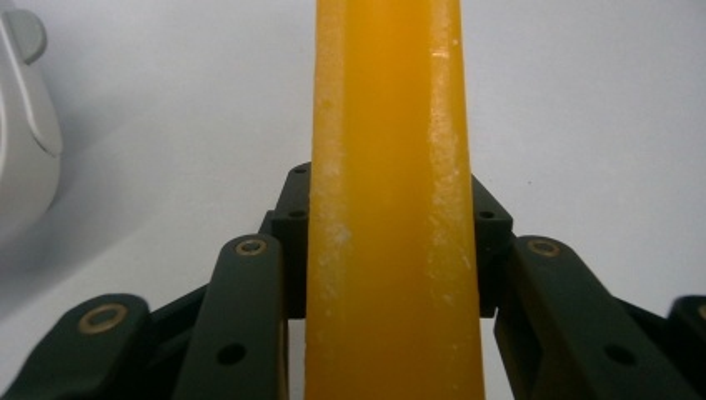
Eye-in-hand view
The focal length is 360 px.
[INFO] camera proximity the spot at <218, 152> vs the block located at <392, 125>: the block located at <392, 125>
[INFO] camera proximity the spot at <210, 167> vs the spot at <412, 65>: the spot at <412, 65>
[INFO] camera proximity the spot at <165, 282> vs the spot at <483, 24>: the spot at <165, 282>
[INFO] measured distance the spot at <452, 124> to the block located at <392, 125>: 0.5 inches
